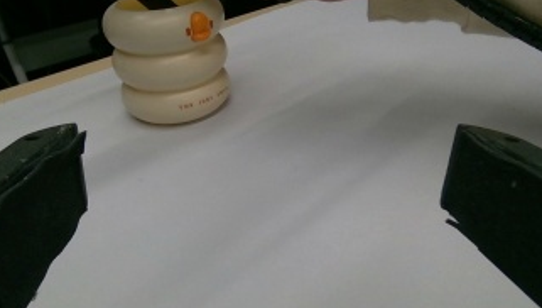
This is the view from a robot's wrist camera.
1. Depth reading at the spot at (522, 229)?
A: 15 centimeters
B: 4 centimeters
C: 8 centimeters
C: 8 centimeters
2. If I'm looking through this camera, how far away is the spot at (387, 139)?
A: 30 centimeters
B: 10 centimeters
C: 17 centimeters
A: 30 centimeters
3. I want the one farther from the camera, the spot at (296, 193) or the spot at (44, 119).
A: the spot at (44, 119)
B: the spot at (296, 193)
A: the spot at (44, 119)
